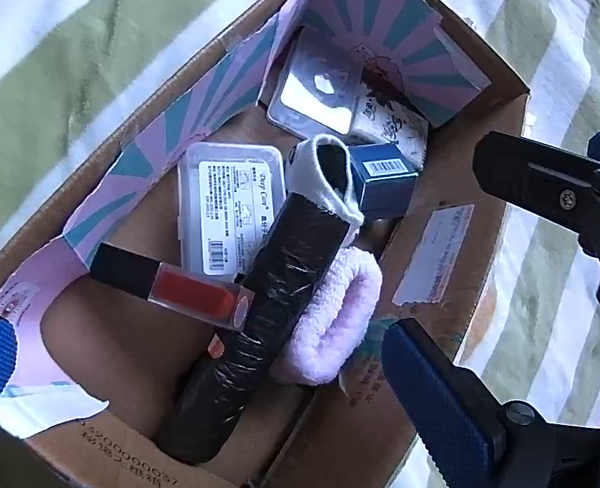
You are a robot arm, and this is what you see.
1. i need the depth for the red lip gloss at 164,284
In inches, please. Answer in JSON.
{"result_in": 7.7}
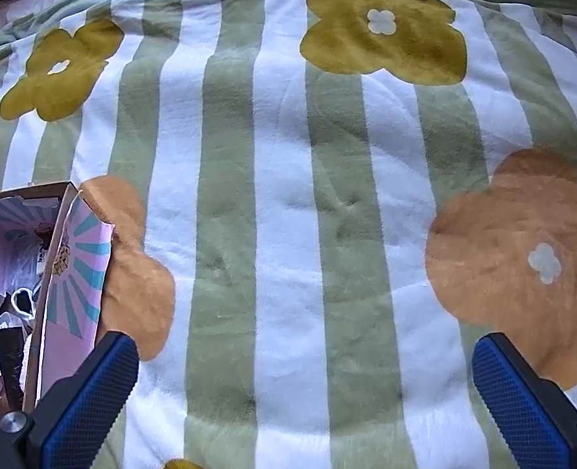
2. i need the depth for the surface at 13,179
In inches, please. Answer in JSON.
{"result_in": 20.0}
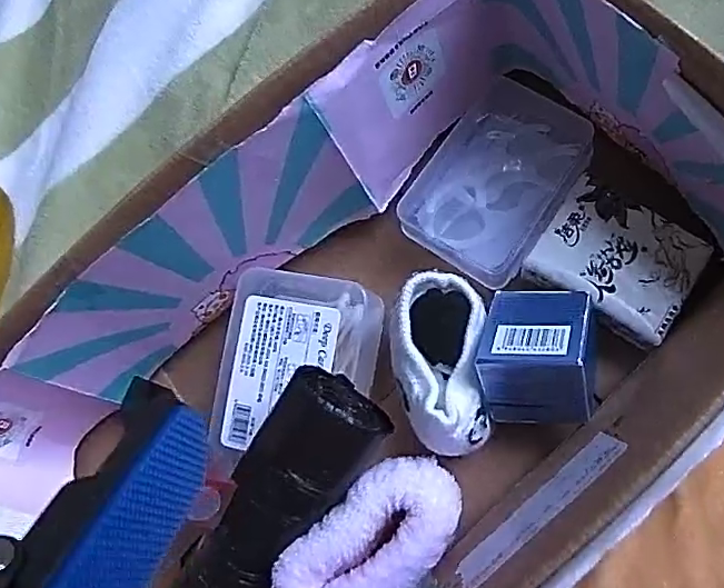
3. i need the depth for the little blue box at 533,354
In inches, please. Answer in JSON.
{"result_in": 9.1}
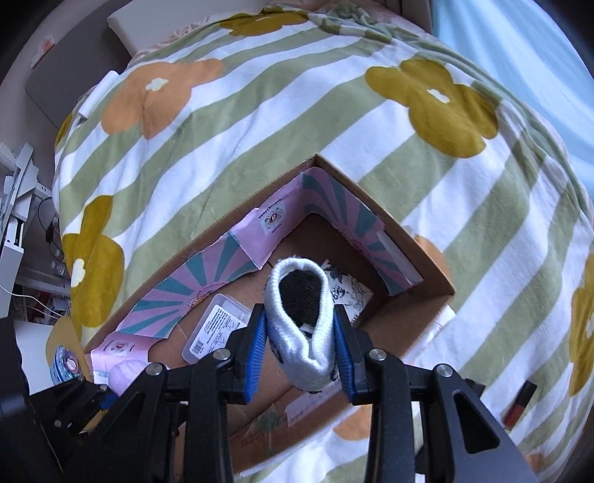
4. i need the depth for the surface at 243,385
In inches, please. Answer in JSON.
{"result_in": 2.5}
